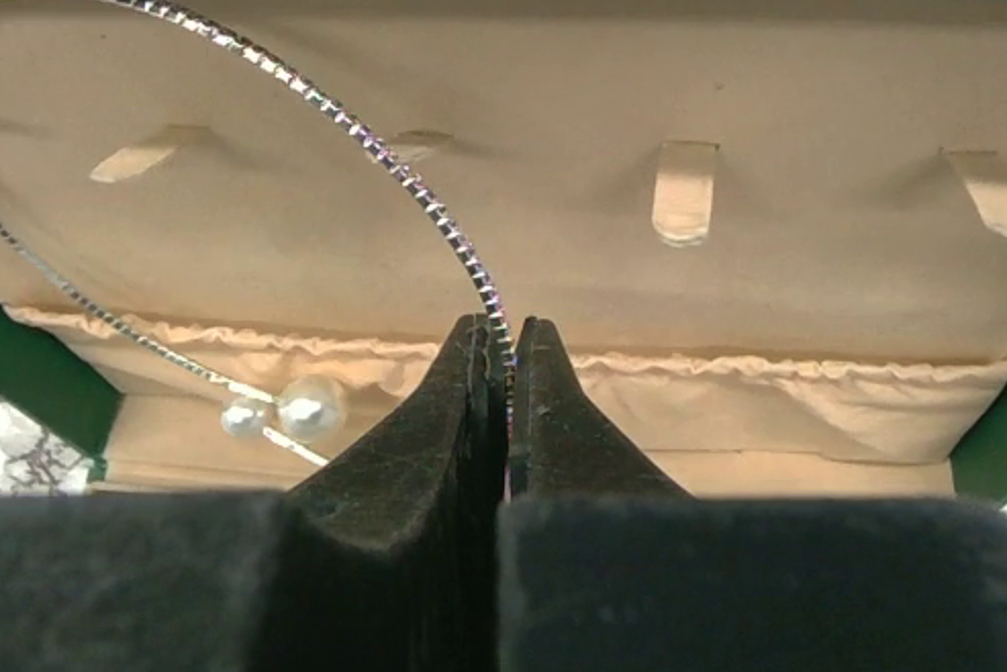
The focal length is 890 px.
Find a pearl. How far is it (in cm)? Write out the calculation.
Pixel: (309, 403)
Edge pixels: (278, 408), (346, 408)
Size in pixels = 346 − 278 = 68 px
Actual size ≈ 1.5 cm
Depth = focal length × actual size ÷ size in pixels = 890 × 1.5 ÷ 68 = 19.6 cm
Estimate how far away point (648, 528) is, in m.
0.03
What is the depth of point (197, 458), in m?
0.23
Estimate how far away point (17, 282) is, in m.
0.19
